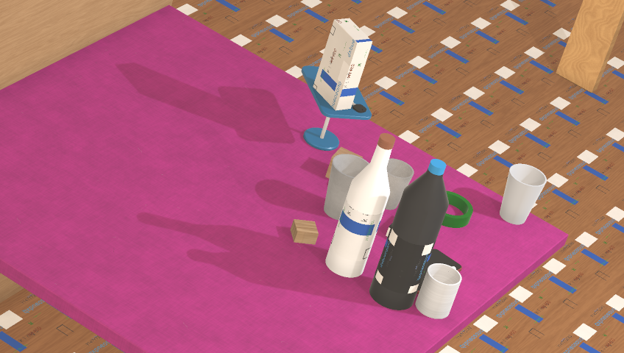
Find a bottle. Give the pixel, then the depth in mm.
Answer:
(361,214), 4536 mm

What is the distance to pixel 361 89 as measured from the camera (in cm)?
652.0

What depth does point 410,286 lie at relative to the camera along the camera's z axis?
14.905 feet

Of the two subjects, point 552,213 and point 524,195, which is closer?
point 524,195

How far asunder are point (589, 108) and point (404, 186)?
204.8 centimetres

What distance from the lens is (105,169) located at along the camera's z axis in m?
4.700

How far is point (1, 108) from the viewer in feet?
15.685

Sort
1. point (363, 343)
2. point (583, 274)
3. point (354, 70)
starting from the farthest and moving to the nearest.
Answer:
point (583, 274), point (354, 70), point (363, 343)

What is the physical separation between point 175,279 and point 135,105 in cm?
57.7

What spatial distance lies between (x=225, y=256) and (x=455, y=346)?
1.220 meters

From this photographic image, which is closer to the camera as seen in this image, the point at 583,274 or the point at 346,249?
the point at 346,249

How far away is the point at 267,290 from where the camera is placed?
4.510 meters

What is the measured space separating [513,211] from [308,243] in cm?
48.3

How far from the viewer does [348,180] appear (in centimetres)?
470.6

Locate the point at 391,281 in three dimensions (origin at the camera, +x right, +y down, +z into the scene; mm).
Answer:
(150, 197, 4536)

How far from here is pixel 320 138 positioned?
16.371ft

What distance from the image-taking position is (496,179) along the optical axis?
20.739 feet

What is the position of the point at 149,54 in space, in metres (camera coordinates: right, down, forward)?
(-0.344, -0.257, 5.100)
